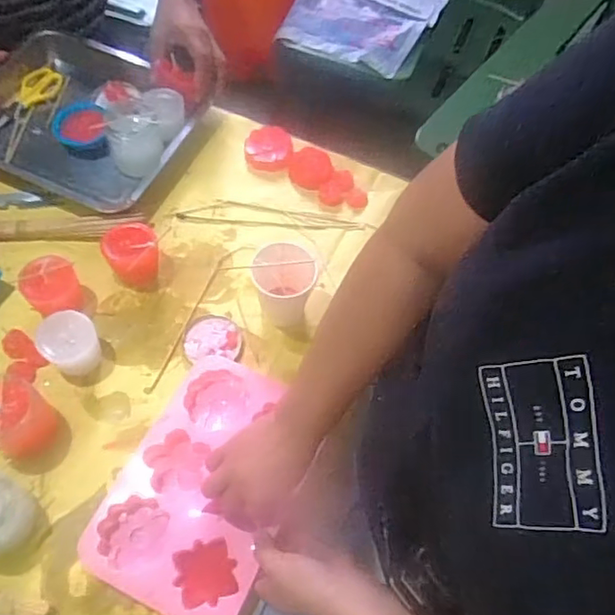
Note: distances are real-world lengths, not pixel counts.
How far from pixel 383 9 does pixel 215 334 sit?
74.4 cm

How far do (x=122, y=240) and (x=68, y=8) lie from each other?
1.520 ft

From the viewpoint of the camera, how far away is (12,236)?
2.387 ft

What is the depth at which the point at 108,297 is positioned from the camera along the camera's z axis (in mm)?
711

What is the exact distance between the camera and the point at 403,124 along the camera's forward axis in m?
1.357

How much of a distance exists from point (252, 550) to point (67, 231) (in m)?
0.460

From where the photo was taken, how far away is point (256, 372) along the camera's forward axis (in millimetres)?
660

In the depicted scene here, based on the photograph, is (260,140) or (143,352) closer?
(143,352)

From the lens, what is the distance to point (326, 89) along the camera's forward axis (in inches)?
50.47

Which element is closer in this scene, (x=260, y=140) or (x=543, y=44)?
(x=260, y=140)

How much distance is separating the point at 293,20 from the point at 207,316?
62.0 cm

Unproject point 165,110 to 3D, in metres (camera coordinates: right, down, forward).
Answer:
(-0.199, -0.274, 0.824)

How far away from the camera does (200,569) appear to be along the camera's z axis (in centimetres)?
54.3

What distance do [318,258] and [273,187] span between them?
4.97 inches

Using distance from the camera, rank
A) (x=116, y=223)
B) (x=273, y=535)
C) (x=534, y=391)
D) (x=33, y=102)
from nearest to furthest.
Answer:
(x=534, y=391), (x=273, y=535), (x=116, y=223), (x=33, y=102)

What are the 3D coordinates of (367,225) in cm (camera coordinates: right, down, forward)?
(7.9, -10.6, 77.3)

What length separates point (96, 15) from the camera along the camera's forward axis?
0.973 metres

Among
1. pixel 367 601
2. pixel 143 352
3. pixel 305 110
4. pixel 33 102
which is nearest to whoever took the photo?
pixel 367 601

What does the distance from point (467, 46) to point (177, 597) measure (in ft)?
4.250

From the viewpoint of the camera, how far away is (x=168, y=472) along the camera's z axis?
0.609m

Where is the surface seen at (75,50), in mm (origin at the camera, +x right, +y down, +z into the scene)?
(-355, -391, 904)

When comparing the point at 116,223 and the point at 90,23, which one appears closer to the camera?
the point at 116,223

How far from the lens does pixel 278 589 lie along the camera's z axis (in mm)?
501
